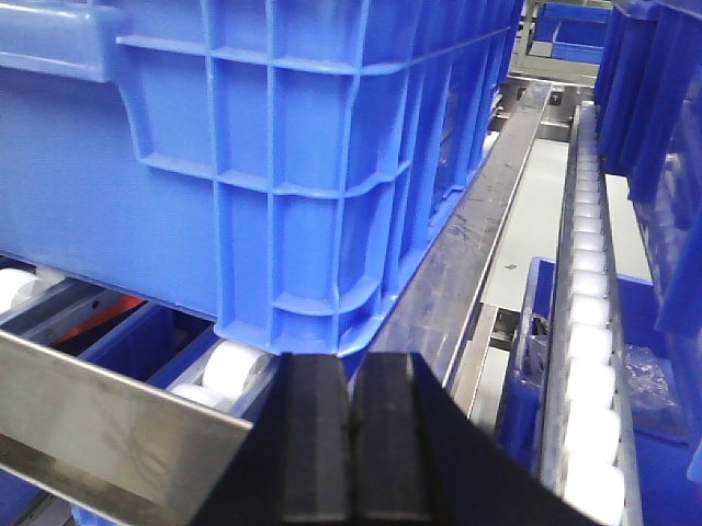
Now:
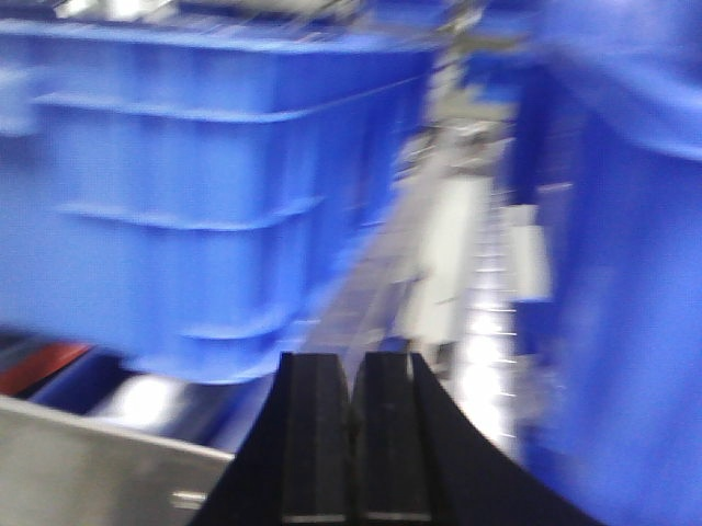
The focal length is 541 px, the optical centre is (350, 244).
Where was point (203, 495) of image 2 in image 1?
hidden
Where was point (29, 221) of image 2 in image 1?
[108, 174]
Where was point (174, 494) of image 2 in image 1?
hidden
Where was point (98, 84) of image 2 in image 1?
[178, 26]
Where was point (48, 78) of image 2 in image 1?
[127, 18]
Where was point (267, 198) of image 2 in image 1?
[357, 163]
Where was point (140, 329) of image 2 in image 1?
[217, 294]
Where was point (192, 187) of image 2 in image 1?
[276, 147]
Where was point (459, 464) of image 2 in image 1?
on the gripper
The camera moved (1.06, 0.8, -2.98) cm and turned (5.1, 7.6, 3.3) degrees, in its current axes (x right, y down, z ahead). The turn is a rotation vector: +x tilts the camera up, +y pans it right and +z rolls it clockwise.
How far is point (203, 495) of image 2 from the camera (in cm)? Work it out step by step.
Same point in image 1: hidden, so can't triangulate
Depth ≈ 21.3 cm
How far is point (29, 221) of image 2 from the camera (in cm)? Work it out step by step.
Same point in image 1: (108, 174)
Lens distortion: small
Without the rotation = (108, 174) rotated by (-5.1, -7.6, -3.3) degrees = (15, 236)
Parallax in y = 236 - 221 = 15 px
Pixels from centre = 236 - 244 = -8 px
Depth = (focal length · move down - pixels from centre · move ahead) / parallax = (541 · 0.8 - (-8) · (-2.98)) / 15 = (432.8 - 23.84) / 15 = 408.96 / 15 = 27.3 cm
